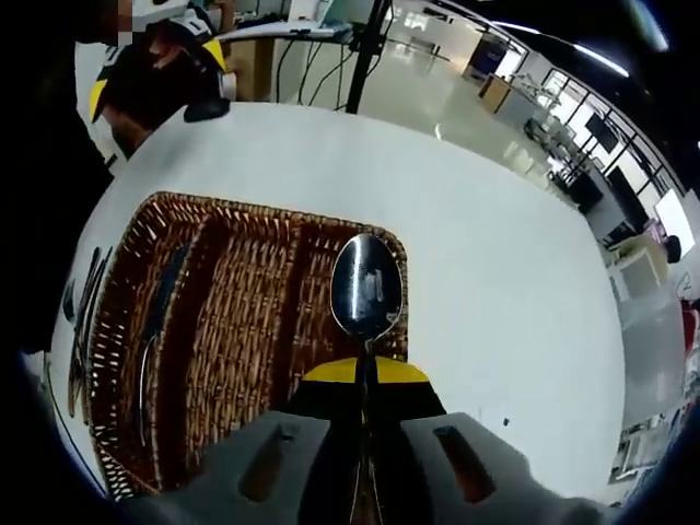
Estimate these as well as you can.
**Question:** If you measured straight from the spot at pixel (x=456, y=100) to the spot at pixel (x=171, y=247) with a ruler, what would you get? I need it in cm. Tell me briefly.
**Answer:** It's about 443.4 centimetres.

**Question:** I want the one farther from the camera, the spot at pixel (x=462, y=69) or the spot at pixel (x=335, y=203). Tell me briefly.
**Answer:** The spot at pixel (x=462, y=69) is further away.

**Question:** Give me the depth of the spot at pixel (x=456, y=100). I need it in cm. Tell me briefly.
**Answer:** Somewhere near 315.4 centimetres.

